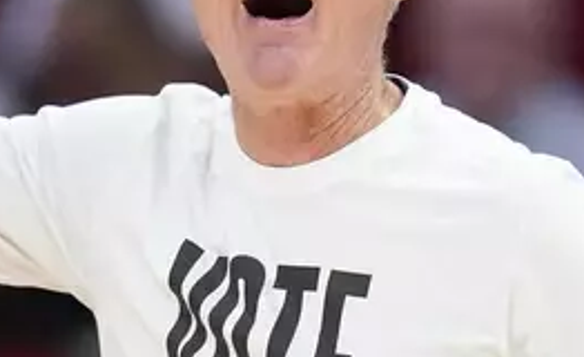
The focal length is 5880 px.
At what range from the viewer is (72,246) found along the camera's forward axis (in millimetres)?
7507

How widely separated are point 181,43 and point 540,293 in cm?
850

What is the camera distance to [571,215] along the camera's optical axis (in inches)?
267

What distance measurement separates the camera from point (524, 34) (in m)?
14.5

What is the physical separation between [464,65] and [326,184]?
7.44 metres

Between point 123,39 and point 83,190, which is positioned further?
point 123,39

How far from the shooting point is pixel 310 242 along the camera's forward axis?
7.03 meters

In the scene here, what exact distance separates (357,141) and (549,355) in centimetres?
60

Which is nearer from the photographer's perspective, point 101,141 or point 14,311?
point 101,141

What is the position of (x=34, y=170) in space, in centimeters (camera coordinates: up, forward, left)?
(1, 758, 33)

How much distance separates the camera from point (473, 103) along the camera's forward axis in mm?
14386

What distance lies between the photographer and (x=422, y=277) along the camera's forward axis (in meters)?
6.88

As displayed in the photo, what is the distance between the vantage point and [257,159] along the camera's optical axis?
7.27m

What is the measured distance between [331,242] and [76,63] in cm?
803

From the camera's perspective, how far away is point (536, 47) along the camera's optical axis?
14636mm

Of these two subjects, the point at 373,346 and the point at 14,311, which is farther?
the point at 14,311

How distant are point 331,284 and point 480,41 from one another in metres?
7.46

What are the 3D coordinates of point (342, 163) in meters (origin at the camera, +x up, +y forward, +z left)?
(0.02, 7.11, -0.06)

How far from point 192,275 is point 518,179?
0.48 meters

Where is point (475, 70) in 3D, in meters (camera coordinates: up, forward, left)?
(0.27, 14.43, -0.45)

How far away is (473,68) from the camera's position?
14.4 metres
